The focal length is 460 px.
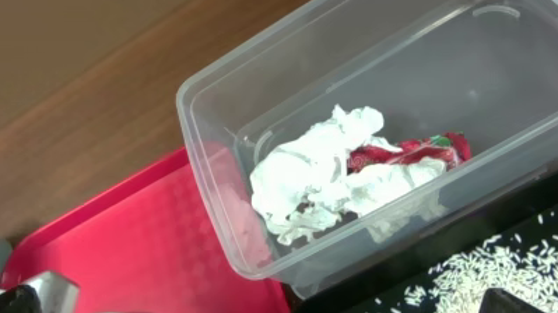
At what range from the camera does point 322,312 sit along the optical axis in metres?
0.342

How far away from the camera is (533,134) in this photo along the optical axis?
0.261 m

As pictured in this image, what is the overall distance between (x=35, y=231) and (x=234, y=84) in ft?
0.951

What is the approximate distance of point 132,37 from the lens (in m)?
0.604

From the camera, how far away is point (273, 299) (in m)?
0.376

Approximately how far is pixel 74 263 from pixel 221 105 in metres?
0.236

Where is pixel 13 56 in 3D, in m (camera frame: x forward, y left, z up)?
(0.561, 0.341, 0.128)

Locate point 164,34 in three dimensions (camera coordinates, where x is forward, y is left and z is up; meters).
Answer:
(0.587, 0.151, 0.161)

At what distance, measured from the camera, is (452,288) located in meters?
0.333

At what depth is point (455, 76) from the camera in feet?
1.326

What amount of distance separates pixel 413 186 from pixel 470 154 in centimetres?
5.4

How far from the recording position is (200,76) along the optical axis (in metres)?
0.375

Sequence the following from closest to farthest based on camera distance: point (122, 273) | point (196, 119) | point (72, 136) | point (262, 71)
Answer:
1. point (196, 119)
2. point (262, 71)
3. point (122, 273)
4. point (72, 136)

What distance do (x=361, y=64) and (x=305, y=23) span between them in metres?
0.090

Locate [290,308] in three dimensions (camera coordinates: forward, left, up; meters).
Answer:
(0.366, -0.008, -0.121)

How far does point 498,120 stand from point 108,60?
48.2 cm

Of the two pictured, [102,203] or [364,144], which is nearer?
[364,144]

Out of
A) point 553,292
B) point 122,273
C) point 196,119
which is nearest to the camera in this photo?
point 553,292

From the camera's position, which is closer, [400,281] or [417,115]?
[400,281]

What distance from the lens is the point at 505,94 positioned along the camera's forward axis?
1.251 ft

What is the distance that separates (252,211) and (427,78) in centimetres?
19.6

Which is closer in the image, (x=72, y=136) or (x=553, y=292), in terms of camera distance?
(x=553, y=292)

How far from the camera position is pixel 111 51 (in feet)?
1.997
